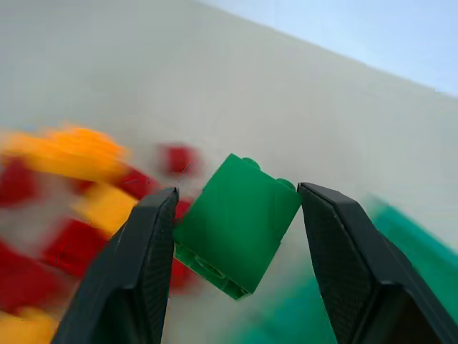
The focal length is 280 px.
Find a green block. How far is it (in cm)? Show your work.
Location: (227, 236)
Endpoints: (203, 276), (271, 177)
Span in the image = √((271 - 203)² + (276 - 177)²) = 120 px
Physical span ≈ 4.2 cm
Depth = focal length · physical span / span in the image = 280 · 4.2 / 120 = 9.8 cm
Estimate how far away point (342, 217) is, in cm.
7.1
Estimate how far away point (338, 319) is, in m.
0.07
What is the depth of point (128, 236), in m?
0.07
